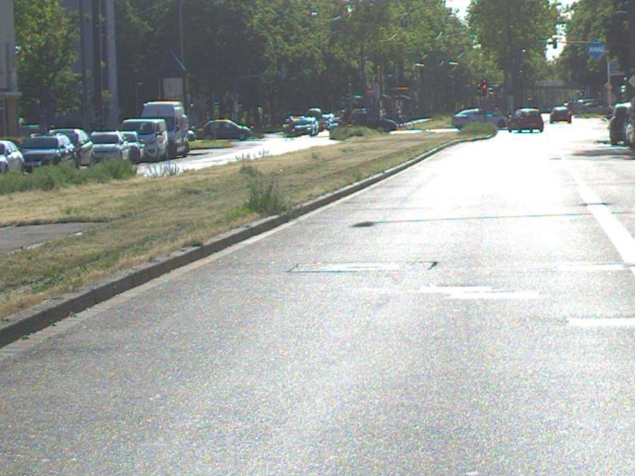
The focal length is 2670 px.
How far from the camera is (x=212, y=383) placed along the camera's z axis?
14903mm

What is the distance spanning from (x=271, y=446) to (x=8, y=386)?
3.27 meters

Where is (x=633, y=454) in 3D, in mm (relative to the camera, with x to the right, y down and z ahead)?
(1403, 958, 11859)

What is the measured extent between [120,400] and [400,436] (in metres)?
2.20

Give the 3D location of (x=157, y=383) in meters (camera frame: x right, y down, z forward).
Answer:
(-0.89, 0.81, 14.94)

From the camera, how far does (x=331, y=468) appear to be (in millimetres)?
11525

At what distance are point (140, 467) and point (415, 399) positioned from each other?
113 inches

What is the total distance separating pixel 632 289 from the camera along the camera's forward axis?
2241cm

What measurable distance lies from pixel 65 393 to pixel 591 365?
10.7ft

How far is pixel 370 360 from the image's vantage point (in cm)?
1626

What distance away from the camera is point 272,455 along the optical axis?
462 inches

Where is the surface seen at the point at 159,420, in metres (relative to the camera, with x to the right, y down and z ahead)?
(-0.77, 0.89, 13.15)

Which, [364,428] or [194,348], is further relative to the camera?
[194,348]

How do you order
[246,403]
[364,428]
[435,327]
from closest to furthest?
[364,428], [246,403], [435,327]

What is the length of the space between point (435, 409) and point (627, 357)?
10.00ft

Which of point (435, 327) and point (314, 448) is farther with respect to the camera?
point (435, 327)

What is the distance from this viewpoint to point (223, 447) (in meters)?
12.1

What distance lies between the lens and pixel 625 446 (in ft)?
39.3

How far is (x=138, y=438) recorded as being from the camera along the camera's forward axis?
40.9 ft

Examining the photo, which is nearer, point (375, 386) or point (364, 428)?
point (364, 428)

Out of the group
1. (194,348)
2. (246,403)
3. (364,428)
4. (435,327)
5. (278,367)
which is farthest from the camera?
(435,327)

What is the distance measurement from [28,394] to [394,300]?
283 inches

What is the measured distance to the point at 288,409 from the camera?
44.5ft
